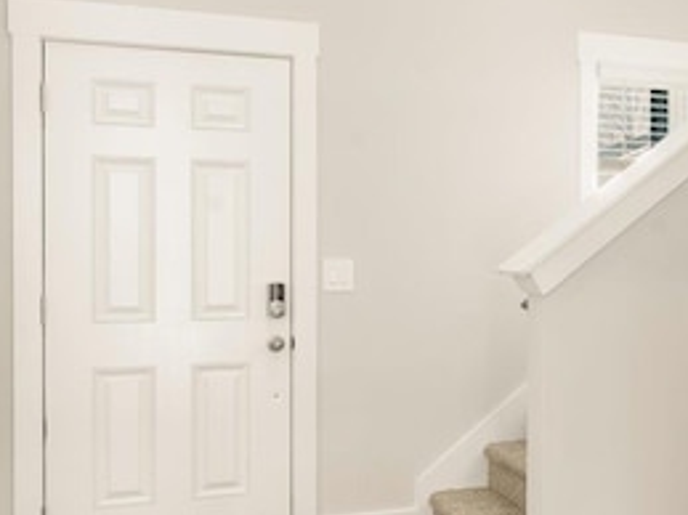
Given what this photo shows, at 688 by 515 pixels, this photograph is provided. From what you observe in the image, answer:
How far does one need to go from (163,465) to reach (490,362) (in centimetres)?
136

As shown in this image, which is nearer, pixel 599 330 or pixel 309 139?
pixel 599 330

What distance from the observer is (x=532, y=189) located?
400 cm

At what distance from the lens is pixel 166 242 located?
3630 mm

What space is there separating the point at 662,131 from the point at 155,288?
96.7 inches

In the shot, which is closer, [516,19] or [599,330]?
[599,330]

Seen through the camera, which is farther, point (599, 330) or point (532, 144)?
point (532, 144)

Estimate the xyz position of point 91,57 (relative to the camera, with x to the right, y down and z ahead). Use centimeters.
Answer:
(-89, -73, 357)

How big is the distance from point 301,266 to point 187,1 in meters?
1.09

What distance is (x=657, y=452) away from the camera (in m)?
2.75

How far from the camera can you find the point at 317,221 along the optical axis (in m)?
3.74

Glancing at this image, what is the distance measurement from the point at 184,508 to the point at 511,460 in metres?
1.25

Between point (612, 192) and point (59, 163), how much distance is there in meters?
2.01

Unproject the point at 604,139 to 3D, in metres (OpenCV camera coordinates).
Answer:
(1.22, -0.55, 4.19)

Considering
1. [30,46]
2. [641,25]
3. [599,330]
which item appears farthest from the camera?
[641,25]

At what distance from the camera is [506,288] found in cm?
396

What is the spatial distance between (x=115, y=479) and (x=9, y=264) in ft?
2.85

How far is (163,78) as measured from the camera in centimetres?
362

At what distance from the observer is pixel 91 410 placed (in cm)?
359

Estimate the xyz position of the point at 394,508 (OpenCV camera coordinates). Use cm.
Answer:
(22, 103, 383)

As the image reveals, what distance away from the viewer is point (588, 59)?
4.06 meters

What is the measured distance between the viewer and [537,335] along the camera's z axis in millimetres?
2688

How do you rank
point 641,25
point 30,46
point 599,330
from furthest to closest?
point 641,25 → point 30,46 → point 599,330
